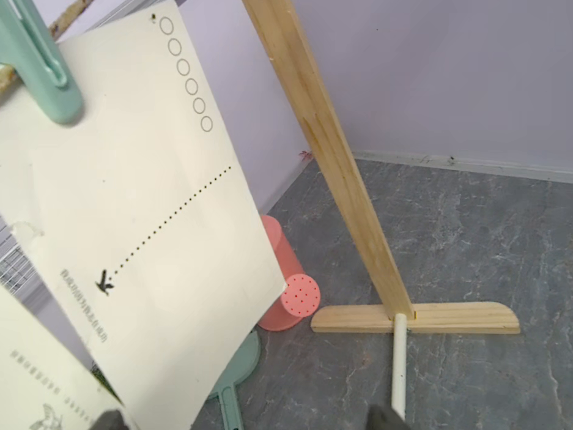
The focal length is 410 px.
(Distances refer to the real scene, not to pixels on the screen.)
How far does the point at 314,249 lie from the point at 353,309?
5.46 inches

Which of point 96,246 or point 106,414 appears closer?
point 106,414

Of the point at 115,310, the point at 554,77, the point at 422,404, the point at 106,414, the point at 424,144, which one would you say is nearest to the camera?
the point at 106,414

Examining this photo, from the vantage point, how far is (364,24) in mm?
597

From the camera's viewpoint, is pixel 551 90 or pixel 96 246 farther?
pixel 551 90

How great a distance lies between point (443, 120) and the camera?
24.90 inches

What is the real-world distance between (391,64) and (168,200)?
529mm

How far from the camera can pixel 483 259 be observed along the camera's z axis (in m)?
0.525

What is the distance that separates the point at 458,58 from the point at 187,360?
20.60 inches

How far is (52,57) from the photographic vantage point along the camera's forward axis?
118mm

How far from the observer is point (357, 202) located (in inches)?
14.56

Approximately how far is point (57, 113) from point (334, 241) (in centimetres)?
54.0

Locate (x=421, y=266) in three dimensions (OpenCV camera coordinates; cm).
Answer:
(16.7, 6.1, 55.2)

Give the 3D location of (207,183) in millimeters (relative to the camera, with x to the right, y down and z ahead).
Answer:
(-37, -14, 187)

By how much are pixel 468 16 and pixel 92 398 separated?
0.548 meters

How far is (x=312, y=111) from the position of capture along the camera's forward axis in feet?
1.000

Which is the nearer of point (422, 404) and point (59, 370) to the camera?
point (59, 370)

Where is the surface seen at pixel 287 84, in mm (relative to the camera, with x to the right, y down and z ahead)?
(-1, -87, 291)

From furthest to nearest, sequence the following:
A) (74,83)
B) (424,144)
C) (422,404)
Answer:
(424,144)
(422,404)
(74,83)

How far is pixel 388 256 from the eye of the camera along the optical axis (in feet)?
1.375

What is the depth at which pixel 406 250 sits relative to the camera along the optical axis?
0.579m

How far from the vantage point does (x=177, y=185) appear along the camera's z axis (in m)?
0.175

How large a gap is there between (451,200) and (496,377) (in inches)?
9.57
